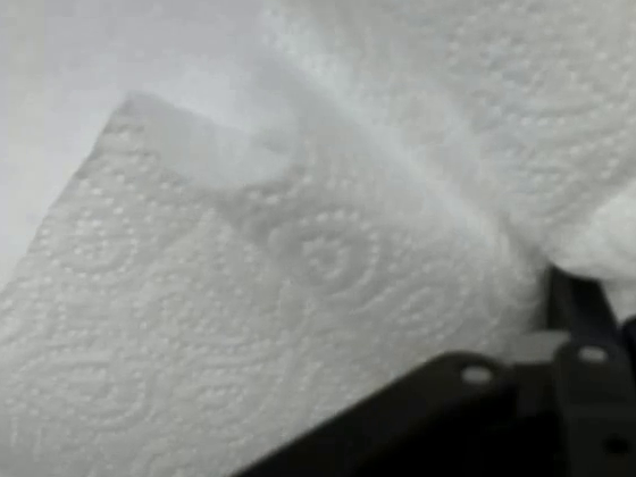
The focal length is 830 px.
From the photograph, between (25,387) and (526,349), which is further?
(25,387)

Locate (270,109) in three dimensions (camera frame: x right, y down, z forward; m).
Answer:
(-0.008, -0.024, 0.160)

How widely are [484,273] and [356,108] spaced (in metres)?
0.038

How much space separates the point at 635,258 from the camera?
13.9 cm

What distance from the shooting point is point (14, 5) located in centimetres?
16.6

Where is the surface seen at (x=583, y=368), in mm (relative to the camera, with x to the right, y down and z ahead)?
(39, 19, 119)

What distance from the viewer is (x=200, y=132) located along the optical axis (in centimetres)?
16.5

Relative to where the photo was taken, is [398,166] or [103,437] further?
[103,437]

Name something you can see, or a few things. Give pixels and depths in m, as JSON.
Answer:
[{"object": "tissue", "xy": [502, 68], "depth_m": 0.138}]

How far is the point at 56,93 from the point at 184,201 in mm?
33

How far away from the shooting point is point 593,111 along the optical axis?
135 mm

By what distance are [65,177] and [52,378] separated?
0.141 feet

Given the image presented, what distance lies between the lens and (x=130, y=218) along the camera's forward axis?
170 millimetres

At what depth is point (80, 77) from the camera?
6.63 inches

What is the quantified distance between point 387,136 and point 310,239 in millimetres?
24

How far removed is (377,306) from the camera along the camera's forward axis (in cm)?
15.8

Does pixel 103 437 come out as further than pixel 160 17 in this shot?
Yes

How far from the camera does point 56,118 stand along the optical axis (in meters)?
0.173
